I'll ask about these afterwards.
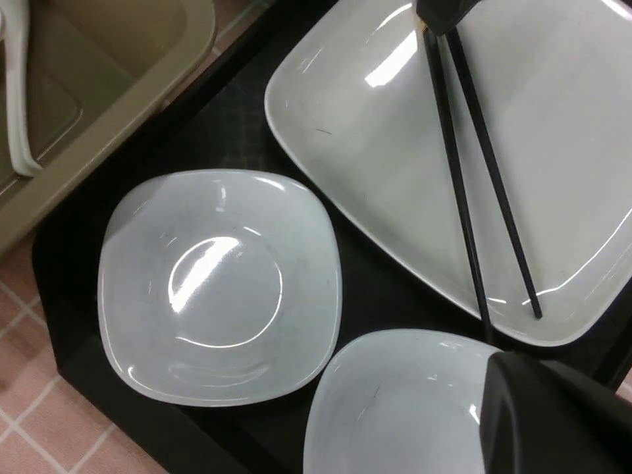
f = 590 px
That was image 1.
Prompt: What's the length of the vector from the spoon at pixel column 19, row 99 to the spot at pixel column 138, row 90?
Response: Approximately 122 mm.

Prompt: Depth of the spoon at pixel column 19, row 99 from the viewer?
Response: Approximately 348 mm.

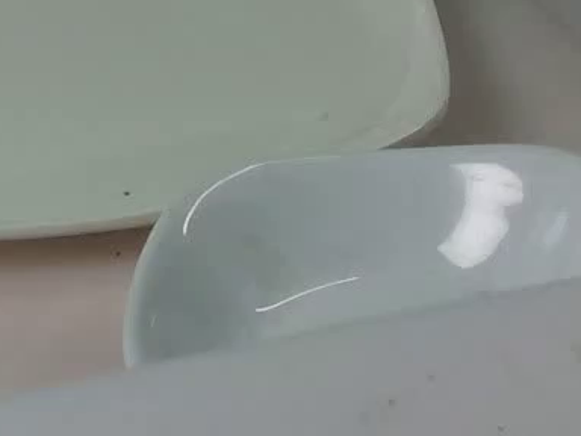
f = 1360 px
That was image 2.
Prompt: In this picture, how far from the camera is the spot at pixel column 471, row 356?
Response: Approximately 168 mm.

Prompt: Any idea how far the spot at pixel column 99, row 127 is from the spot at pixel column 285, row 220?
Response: Approximately 123 mm.

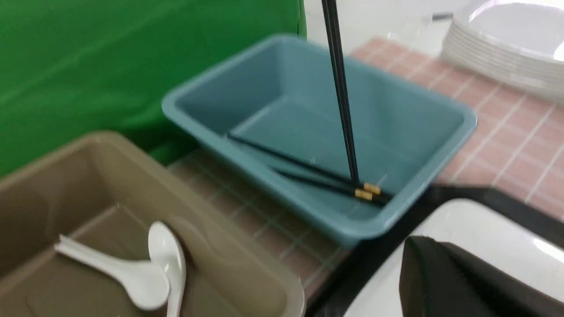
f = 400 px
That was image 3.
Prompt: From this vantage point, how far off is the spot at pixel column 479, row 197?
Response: Approximately 435 mm.

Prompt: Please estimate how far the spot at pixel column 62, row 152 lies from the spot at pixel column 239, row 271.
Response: Approximately 213 mm.

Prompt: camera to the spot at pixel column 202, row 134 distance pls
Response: Approximately 426 mm.

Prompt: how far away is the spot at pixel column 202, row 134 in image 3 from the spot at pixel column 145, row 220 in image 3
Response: Approximately 115 mm.

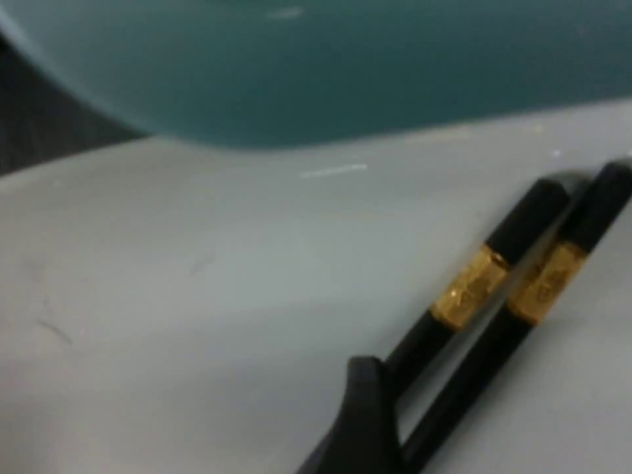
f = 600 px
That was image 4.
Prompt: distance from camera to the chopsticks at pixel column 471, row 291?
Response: Approximately 138 mm.

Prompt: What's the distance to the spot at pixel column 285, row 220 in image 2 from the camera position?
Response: Approximately 377 mm.

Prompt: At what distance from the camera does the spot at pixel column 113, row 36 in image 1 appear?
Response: Approximately 353 mm.

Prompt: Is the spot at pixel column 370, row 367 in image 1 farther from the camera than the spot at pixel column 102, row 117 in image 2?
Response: Nope.

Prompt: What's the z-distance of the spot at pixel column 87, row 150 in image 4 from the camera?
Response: Approximately 139 mm.

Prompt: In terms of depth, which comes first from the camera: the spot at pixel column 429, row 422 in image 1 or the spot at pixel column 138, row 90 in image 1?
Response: The spot at pixel column 138, row 90 in image 1.

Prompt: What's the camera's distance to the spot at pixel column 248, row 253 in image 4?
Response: Approximately 141 mm.

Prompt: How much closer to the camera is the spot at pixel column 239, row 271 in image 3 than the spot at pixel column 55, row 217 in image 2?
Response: 81 mm.

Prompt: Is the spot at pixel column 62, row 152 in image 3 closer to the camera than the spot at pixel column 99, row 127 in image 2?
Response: Yep.

